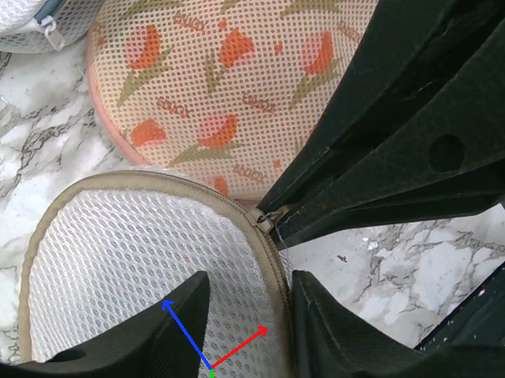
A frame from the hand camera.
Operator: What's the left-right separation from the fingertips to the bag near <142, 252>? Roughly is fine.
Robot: 41 millimeters left
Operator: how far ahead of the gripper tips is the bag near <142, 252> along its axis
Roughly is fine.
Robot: around 10 millimeters
